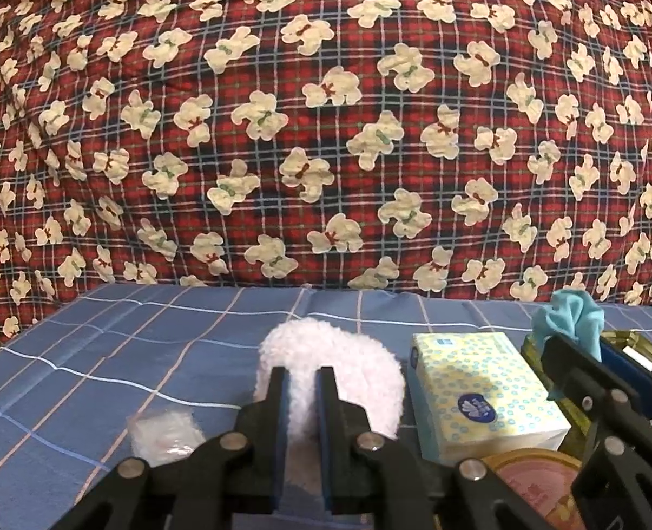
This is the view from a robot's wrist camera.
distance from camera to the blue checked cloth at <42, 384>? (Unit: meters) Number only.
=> 0.221
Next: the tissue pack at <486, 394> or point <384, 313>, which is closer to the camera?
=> tissue pack at <486, 394>
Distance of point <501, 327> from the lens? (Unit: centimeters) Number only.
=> 39.3
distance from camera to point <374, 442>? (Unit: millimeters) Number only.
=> 75
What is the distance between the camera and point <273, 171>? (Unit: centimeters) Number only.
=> 43.0
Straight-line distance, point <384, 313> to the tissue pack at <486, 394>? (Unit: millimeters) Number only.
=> 243
